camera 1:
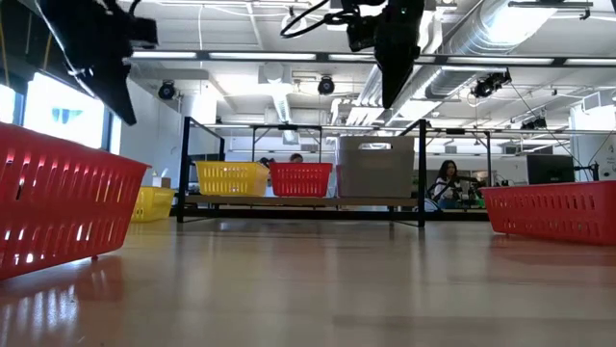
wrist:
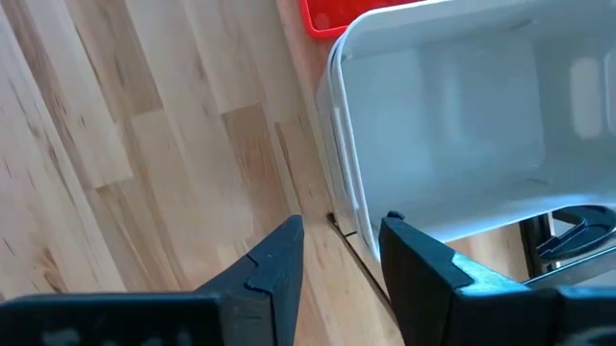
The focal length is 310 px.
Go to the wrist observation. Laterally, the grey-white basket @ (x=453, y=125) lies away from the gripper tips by 4.5 in to the right.
